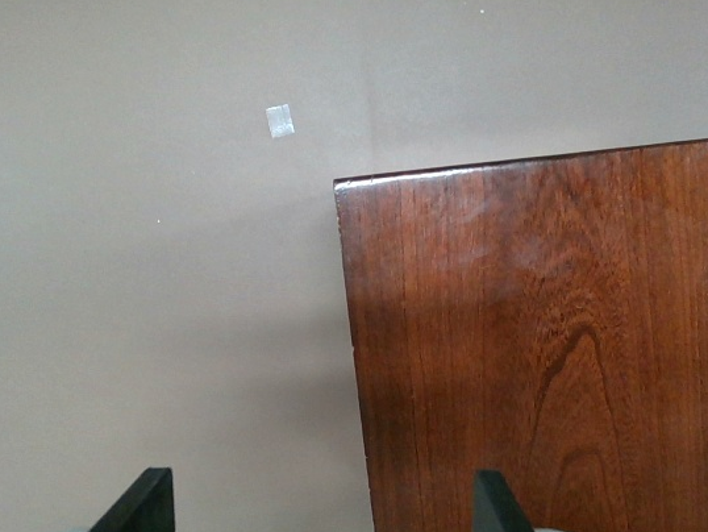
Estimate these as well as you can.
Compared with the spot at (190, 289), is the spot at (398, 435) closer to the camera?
Yep
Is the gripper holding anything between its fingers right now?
No, nothing appears to be held between the gripper's fingers.
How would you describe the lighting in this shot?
Soft and somewhat dim, with gentle shadows
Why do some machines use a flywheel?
A flywheel stores rotational energy and helps keep the machine's speed steady.
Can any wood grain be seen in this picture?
Yes, a reddish-brown surface on the right shows a clear wood grain pattern.
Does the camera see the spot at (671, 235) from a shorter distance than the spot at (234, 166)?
Yep
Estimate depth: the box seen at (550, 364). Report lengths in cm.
34.2 cm
